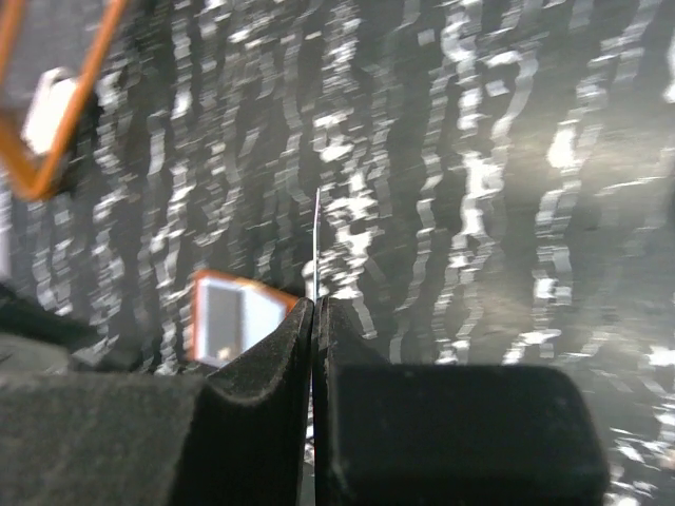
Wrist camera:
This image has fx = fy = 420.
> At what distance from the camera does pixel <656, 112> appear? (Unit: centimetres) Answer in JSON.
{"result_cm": 26.2}
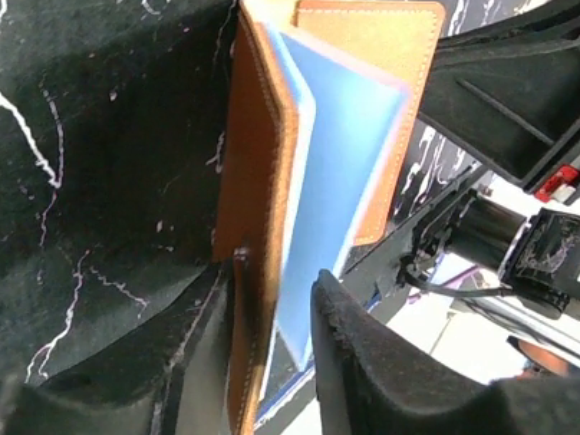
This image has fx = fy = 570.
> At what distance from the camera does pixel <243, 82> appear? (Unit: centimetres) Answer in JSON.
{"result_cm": 15.2}
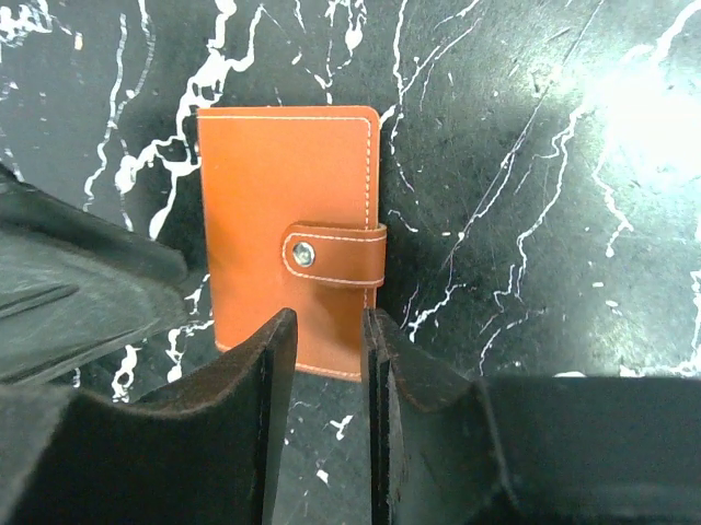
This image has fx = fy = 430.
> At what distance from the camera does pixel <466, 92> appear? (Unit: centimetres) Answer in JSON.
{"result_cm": 14.2}
